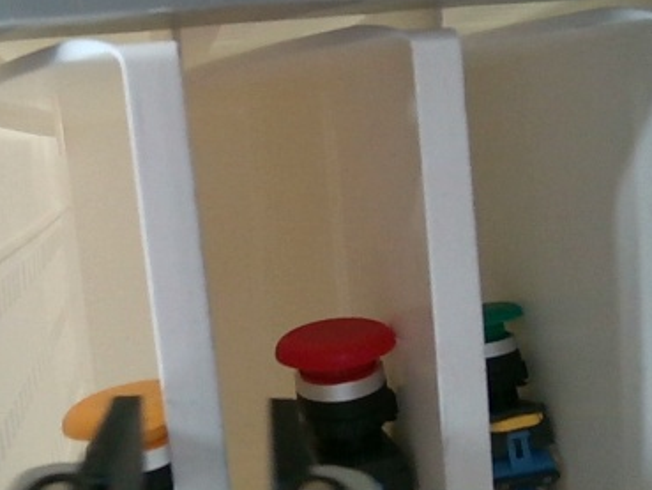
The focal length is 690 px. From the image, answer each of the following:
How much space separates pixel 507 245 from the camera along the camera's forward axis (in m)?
0.276

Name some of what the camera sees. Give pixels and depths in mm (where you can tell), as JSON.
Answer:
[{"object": "green-capped button", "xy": [497, 322], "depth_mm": 274}, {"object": "red mushroom-capped button", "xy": [336, 351], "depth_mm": 216}, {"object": "round orange cap", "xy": [83, 418]}]

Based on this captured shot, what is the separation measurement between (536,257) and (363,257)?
0.070 metres

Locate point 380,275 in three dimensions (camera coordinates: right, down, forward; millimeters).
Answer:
(16, 9, 214)

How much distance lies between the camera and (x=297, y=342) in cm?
22.3

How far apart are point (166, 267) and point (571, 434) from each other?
0.177m

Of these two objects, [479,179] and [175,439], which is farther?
[479,179]

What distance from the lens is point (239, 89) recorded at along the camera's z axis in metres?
0.233

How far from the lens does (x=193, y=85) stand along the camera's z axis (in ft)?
0.591

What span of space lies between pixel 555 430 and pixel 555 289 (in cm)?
5.5

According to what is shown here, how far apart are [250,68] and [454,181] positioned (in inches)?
2.49

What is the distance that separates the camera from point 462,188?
0.551 feet

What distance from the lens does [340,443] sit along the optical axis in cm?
22.0

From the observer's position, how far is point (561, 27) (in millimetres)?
189

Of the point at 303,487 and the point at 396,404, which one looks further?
the point at 396,404

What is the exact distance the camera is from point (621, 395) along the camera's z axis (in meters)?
0.223

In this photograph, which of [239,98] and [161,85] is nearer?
[161,85]

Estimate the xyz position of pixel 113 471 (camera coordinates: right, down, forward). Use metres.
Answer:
(-0.041, 0.044, 0.132)
